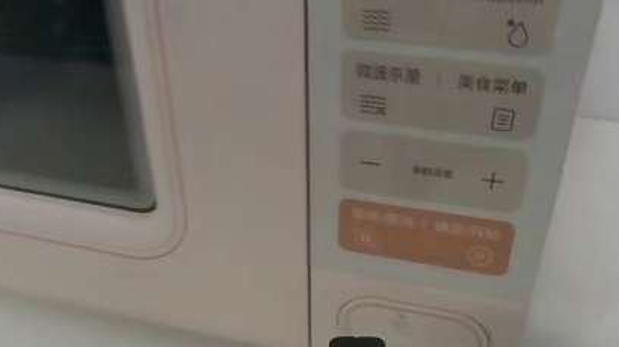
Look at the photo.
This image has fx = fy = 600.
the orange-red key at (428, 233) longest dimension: 59 mm
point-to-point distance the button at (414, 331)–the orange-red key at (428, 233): 49 mm
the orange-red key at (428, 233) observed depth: 205 mm
